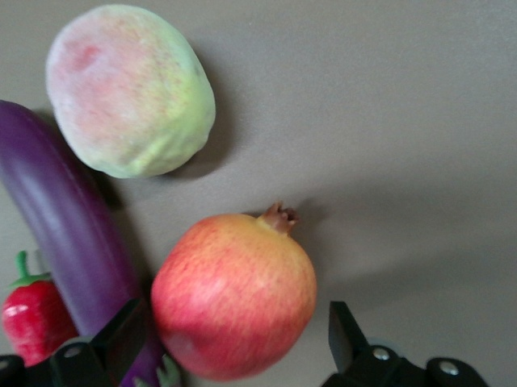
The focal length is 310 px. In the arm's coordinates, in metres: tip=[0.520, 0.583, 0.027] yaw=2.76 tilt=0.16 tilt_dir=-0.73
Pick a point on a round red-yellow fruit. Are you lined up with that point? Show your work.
Round red-yellow fruit: at (234, 293)
Going straight down, the gripper lands at: (239, 308)
Error right in the image ≈ 0.005 m
Error up in the image ≈ 0.022 m
Image right, in the arm's axes = (cos(yaw), sin(yaw)) = (cos(2.76), sin(2.76)) = (-0.928, 0.372)
Image up, in the arm's axes = (-sin(yaw), cos(yaw)) = (-0.372, -0.928)
Move = error right × image right + error up × image up = 0.005 × (-0.928, 0.372) + 0.022 × (-0.372, -0.928) = (-0.013, -0.019) m
Target = tip + move = (0.520, 0.583) + (-0.013, -0.019) = (0.507, 0.564) m
Distance to move = √((-0.013)² + (-0.019)²) = 0.023 m
Lined up (within 0.02 m)? 0.023 ≥ 0.02, so no
